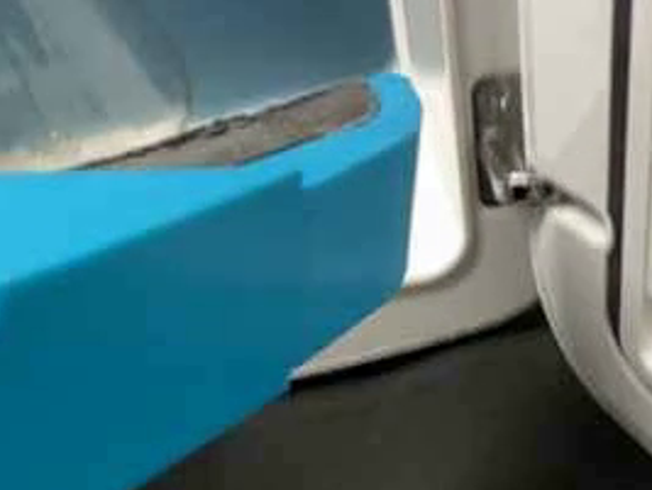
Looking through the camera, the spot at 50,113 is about 11 inches away.
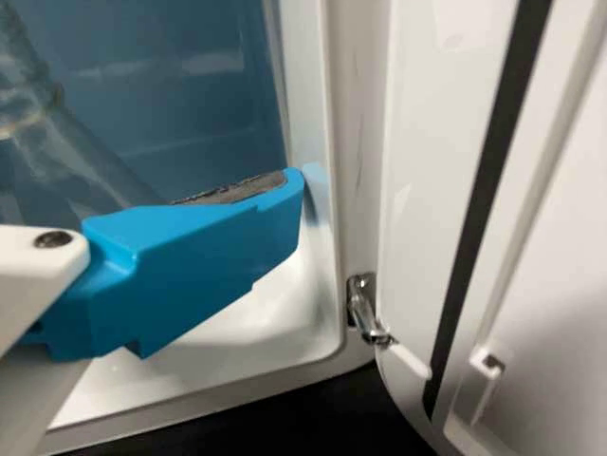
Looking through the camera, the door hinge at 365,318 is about 6 inches away.
